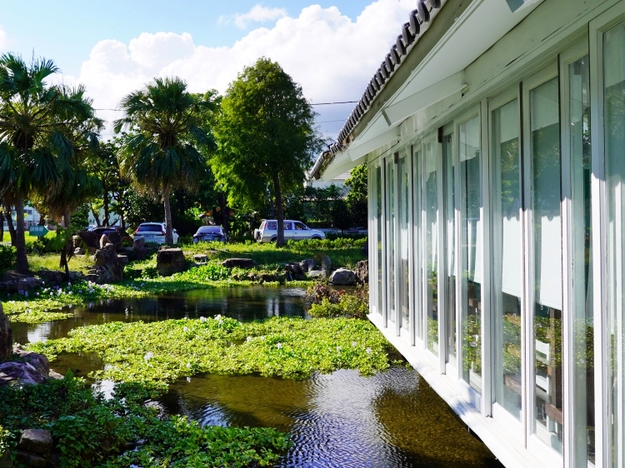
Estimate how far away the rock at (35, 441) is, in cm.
523.8
